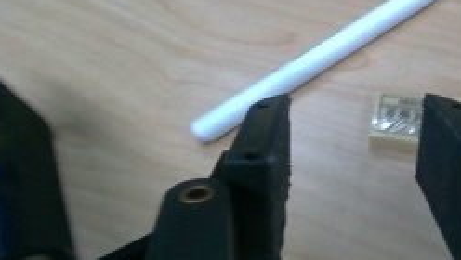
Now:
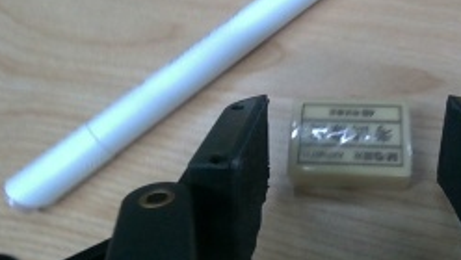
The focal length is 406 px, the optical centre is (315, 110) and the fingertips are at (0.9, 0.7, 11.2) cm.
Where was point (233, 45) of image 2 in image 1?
[331, 54]
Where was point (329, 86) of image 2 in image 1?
[398, 85]
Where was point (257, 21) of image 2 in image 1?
[349, 39]
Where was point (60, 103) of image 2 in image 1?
[214, 78]
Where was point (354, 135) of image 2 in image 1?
[412, 117]
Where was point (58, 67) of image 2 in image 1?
[211, 55]
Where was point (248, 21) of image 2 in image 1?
[342, 38]
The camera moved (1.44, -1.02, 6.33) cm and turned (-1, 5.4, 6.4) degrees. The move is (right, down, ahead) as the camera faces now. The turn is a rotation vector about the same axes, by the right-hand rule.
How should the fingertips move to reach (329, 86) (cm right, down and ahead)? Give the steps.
In image 1: (398, 85)
Lens distortion: small
Without the rotation = (398, 85) rotated by (1, -5.4, -6.4) degrees = (355, 71)
Parallax in x = 355 - 329 = 26 px
Pixels from centre = 355 - 315 = 40 px
Depth = (focal length * move right - pixels from centre * move ahead) / parallax = (406 * 1.44 - 40 * 6.33) / 26 = (584.64 - 253.2) / 26 = 331.44 / 26 = 12.7 cm
Right of the camera = (x - centre x) * depth / focal length = (329 - 315) * 12.7 / 406 = 0.4 cm
Down from the camera = (y - centre y) * depth / focal length = (86 - 110) * 12.7 / 406 = -0.8 cm
Offset = (right, down, depth) - fingertips = (0.4, -0.8, 12.7) - (0.9, 0.7, 11.2) = (-0.5, -1.5, 1.5) cm
Between the fingers? no
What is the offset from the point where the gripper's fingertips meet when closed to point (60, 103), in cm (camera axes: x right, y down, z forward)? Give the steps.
In image 1: (214, 78)
Lens distortion: small
Without the rotation = (214, 78) rotated by (1, -5.4, -6.4) degrees = (169, 84)
Parallax in x = 169 - 60 = 109 px
Pixels from centre = 169 - 315 = -146 px
Depth = (focal length * move right - pixels from centre * move ahead) / parallax = (406 * 1.44 - (-146) * 6.33) / 109 = (584.64 - (-924.18)) / 109 = 1508.82 / 109 = 13.8 cm
Right of the camera = (x - centre x) * depth / focal length = (60 - 315) * 13.8 / 406 = -8.7 cm
Down from the camera = (y - centre y) * depth / focal length = (103 - 110) * 13.8 / 406 = -0.2 cm
Offset = (right, down, depth) - fingertips = (-8.7, -0.2, 13.8) - (0.9, 0.7, 11.2) = (-9.6, -0.9, 2.6) cm
Between the fingers? no
